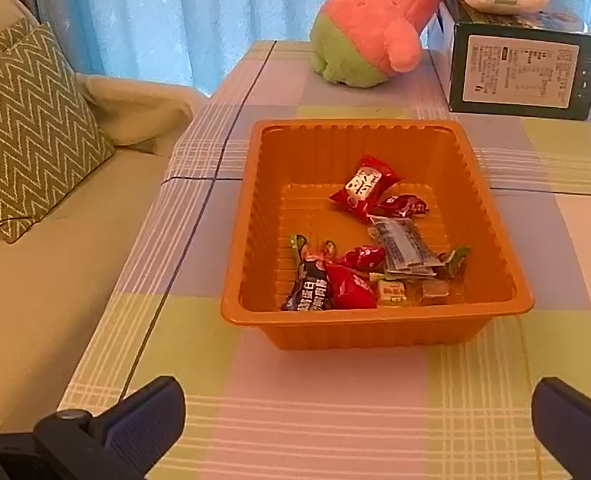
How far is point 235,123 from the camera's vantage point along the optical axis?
696 mm

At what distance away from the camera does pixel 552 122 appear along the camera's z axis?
0.67 meters

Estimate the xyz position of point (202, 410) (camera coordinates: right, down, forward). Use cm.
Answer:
(-6.8, 12.1, 37.7)

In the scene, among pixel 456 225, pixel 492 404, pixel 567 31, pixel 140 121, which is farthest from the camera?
pixel 140 121

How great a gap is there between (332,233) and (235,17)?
84.1 centimetres

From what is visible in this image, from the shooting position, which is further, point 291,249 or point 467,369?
point 291,249

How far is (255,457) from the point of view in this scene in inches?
13.64

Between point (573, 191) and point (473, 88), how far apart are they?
0.670ft

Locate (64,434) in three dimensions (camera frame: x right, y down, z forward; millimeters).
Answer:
(-41, 33, 86)

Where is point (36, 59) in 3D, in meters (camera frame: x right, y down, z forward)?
(-0.598, -0.405, 1.106)

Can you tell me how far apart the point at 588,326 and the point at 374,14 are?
50.5 cm

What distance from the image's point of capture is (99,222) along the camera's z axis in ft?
3.63

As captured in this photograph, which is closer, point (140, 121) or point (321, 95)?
point (321, 95)

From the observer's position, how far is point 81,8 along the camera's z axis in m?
1.33

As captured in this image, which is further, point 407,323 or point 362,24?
point 362,24

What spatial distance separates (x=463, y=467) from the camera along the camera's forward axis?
329 millimetres

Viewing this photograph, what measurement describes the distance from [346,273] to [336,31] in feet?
1.42

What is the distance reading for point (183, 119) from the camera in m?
1.23

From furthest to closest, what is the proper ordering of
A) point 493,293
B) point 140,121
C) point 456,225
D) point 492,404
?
point 140,121, point 456,225, point 493,293, point 492,404

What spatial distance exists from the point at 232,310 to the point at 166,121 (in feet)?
3.22

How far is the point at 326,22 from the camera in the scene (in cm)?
74.0

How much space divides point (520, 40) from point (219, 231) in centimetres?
44.4

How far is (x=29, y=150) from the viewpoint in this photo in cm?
109.4
